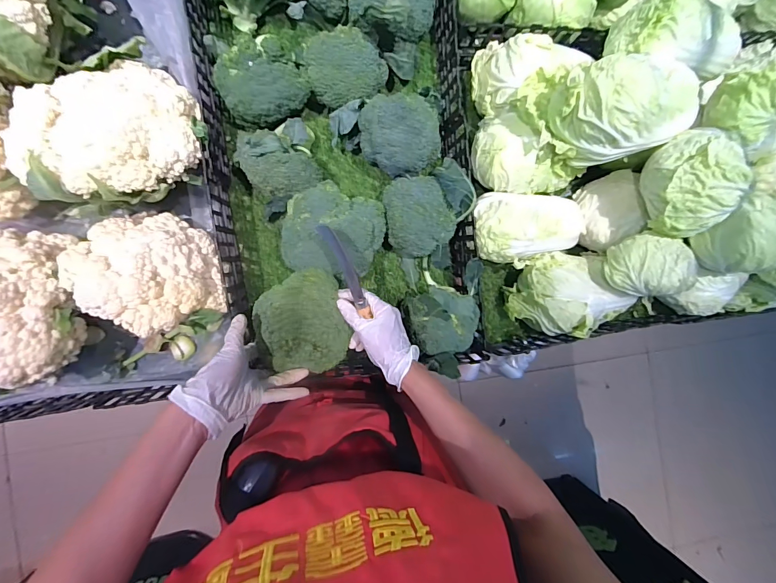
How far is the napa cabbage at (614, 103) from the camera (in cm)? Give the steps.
Edges: (548, 128), (698, 78)
Physical size: about 21.1 cm
Apparent size = sqrt((698 - 548)^2 + (128 - 78)^2) = 158 px
Focal length: about 380 px
Depth = focal length * physical size / apparent size = 380 * 21.1 / 158 = 50.7 cm
